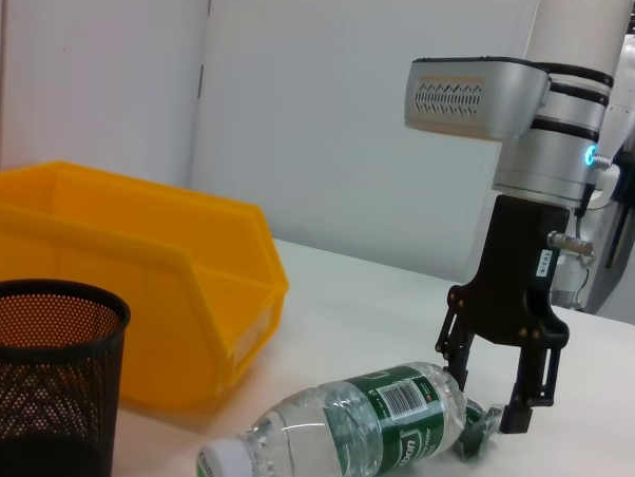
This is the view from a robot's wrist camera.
Question: What's the camera depth reading for point (514,337) (centimetres)?
Answer: 38.9

Question: Between point (514,337) and point (516,189), how far is it (centimetres)?
Answer: 8.9

Question: Find the depth of point (225,454). Report lengths in centimetres.
Answer: 32.9

Question: How much extra depth does point (130,13) have over point (131,245) (centimetres)?
Answer: 24.7

